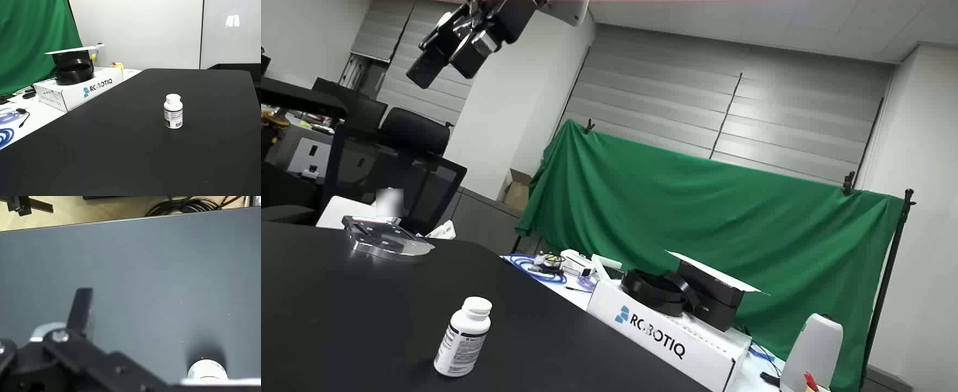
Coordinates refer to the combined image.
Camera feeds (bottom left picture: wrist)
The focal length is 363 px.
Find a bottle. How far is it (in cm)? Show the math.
Pixel: (207, 368)
Edges: (188, 370), (226, 372)
Size in the image = √((226 - 188)² + (372 - 370)²) = 38 px
Real size ≈ 5.1 cm
Depth = focal length × real size / size in the image = 363 × 5.1 / 38 = 48.7 cm
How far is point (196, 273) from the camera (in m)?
0.52
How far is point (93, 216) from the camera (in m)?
1.28
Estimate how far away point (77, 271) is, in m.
0.54
